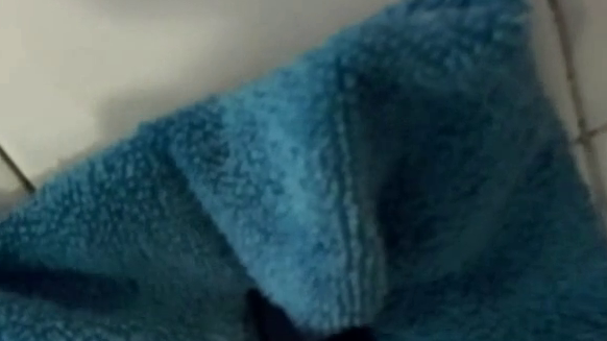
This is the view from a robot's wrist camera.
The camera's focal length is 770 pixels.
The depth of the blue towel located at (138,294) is 16.3 cm.
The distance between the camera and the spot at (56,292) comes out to 16.2 cm.
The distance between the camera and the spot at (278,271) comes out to 15.2 cm.
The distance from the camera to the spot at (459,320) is 17.3 cm.
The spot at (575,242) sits 17.7 cm from the camera.
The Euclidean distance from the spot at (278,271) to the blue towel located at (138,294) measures 3.4 cm.
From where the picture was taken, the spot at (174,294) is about 16.4 cm away.
